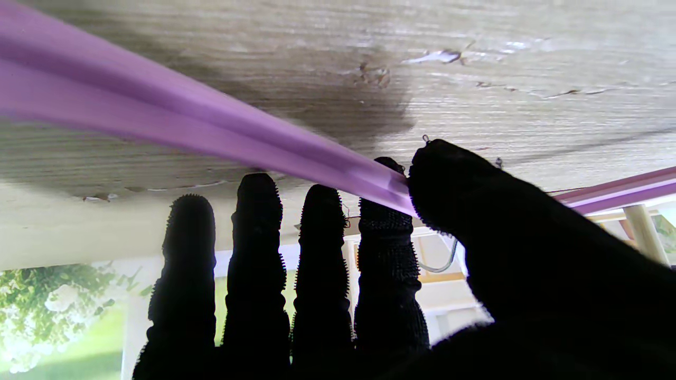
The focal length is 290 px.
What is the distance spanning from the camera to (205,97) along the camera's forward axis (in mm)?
65

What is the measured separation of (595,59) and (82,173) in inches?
7.08

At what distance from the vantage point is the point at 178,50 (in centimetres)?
6.1

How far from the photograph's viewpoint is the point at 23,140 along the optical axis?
0.086 metres

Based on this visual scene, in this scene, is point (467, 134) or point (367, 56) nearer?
point (367, 56)

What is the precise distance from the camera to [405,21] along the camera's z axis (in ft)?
0.198

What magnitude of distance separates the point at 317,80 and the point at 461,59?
1.48 inches

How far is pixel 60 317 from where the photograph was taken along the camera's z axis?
336mm

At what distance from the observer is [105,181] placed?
124 mm

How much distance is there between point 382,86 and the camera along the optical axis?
0.267 feet

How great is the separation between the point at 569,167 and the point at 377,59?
0.603ft

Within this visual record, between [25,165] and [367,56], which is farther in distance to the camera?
[25,165]

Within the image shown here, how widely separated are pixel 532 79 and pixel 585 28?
1.8cm

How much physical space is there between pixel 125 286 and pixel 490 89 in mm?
437

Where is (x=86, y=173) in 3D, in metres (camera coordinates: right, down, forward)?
(-0.097, -0.007, 0.115)

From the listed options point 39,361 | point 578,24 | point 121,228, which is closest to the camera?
point 578,24

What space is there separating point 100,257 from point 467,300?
48.0 centimetres

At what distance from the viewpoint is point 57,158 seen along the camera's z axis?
100 mm

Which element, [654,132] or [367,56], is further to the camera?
[654,132]

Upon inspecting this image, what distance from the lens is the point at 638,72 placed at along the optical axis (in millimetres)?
88

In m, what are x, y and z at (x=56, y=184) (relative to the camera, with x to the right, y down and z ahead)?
(-0.115, -0.003, 0.121)

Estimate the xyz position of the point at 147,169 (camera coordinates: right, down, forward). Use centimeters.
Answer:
(-7.3, -0.9, 11.7)

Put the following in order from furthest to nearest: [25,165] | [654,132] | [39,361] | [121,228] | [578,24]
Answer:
[39,361] → [121,228] → [654,132] → [25,165] → [578,24]
